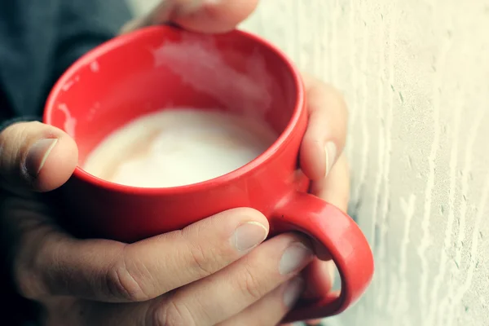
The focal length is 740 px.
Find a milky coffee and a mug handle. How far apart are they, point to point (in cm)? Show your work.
Milky coffee: pixel (178, 147), depth ≈ 30.8 cm
Mug handle: pixel (337, 247), depth ≈ 24.8 cm
Gap in the image plane ≈ 6.8 cm
Depth gap = 30.8 - 24.8 = 6.0 cm
Distance = sqrt(gap in the image plane^2 + depth gap^2) = sqrt(6.8^2 + 6.0^2) = 9.1 cm
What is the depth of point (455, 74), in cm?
22.1
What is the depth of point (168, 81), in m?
0.323
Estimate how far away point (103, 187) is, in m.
0.243
